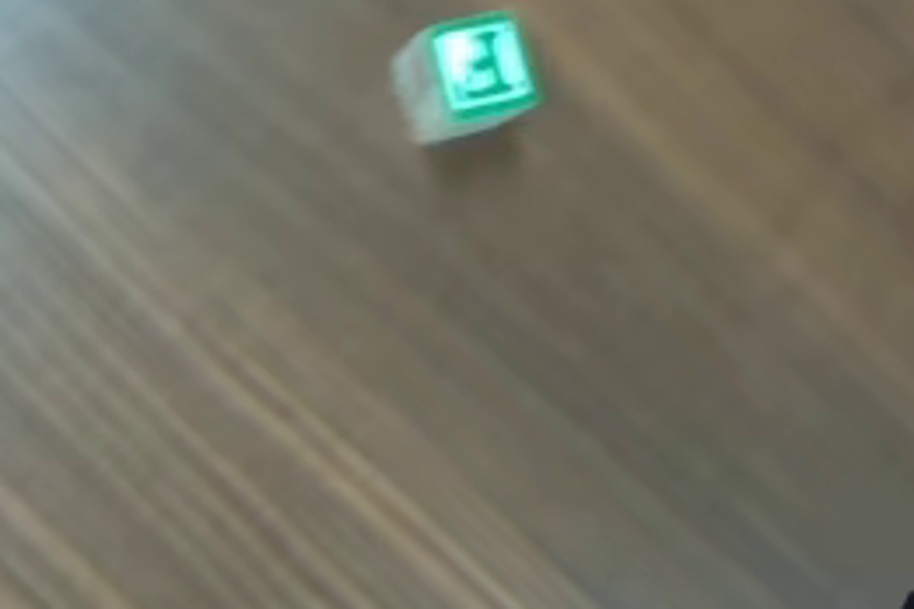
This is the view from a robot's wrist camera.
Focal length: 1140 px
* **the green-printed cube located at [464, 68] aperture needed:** 1.6 inches.
